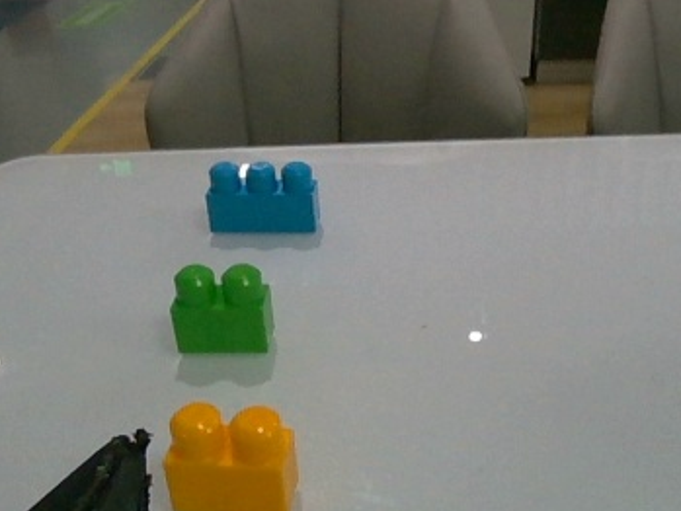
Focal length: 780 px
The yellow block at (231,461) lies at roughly 41.0 cm from the camera.
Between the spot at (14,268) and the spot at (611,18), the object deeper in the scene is the spot at (611,18).
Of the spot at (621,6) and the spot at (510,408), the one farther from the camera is the spot at (621,6).
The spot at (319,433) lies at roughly 47.9 cm from the camera.
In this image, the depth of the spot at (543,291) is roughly 61.1 cm.
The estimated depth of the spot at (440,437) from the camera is 47.1 cm.
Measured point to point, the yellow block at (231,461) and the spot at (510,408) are 18.4 cm apart.
